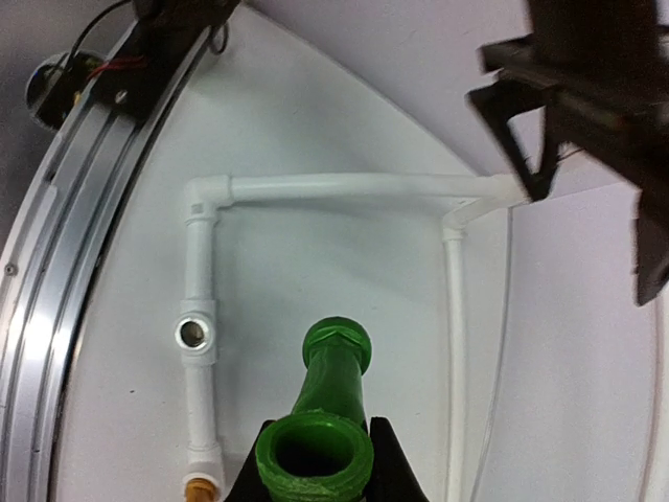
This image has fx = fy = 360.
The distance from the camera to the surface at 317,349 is 12.4 centimeters.
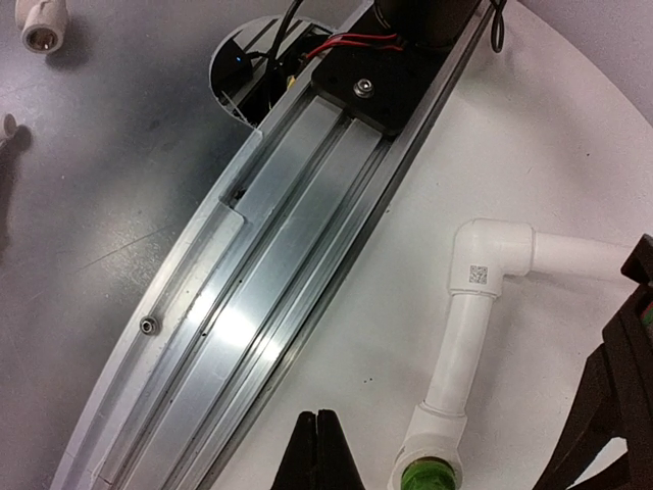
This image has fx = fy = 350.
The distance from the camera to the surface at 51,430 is 16.9 centimeters.
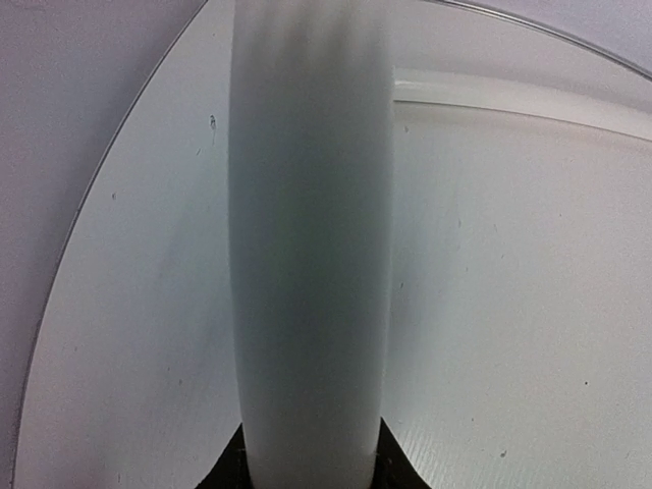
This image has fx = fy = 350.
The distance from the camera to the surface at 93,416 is 18.6 centimeters.
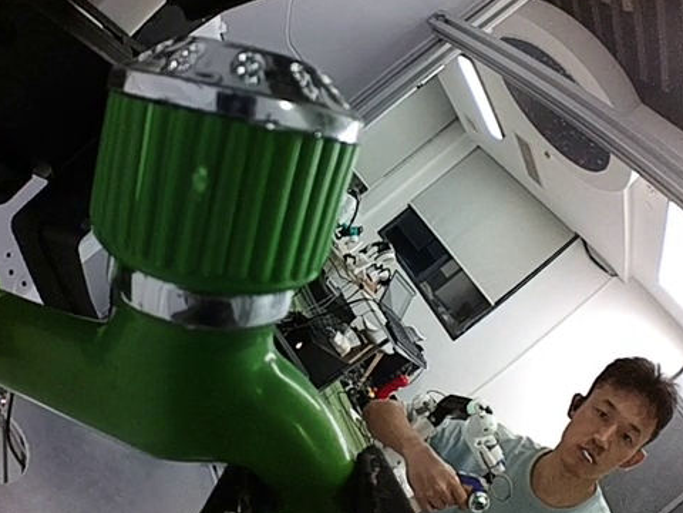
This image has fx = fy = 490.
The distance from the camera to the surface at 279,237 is 7.0 centimeters.
